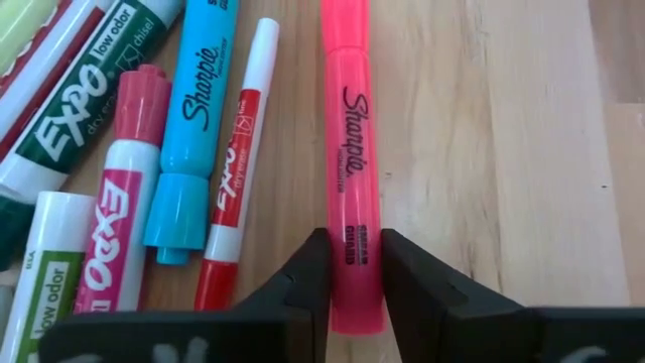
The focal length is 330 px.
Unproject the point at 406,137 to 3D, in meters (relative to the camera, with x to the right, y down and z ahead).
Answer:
(0.031, -0.017, 0.123)

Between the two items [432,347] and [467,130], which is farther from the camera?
[467,130]

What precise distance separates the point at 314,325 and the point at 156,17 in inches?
4.63

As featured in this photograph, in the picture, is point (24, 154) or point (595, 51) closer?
point (24, 154)

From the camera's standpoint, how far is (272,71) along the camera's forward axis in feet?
0.399

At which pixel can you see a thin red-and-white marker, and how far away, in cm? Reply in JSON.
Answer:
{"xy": [237, 161], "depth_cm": 11.0}

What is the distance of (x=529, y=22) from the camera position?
133 millimetres

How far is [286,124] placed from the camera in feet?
0.405

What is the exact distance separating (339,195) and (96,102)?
8.8cm

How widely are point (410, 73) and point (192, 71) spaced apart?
0.263ft

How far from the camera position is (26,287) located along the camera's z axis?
0.311 ft

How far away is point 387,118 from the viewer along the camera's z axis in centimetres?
12.4

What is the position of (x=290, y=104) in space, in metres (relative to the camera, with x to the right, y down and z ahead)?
(-0.013, -0.030, 0.125)

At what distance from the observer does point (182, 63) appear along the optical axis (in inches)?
4.32

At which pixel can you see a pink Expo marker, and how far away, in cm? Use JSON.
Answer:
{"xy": [126, 191], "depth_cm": 10.1}

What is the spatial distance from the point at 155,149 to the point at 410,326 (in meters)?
0.093

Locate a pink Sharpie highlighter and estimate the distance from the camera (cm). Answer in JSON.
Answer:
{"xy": [351, 151], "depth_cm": 10.2}

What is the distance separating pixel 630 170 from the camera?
0.121 m

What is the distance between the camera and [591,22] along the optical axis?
0.133m

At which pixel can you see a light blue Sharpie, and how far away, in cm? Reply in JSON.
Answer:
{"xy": [197, 120], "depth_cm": 10.6}

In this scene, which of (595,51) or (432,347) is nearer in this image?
(432,347)
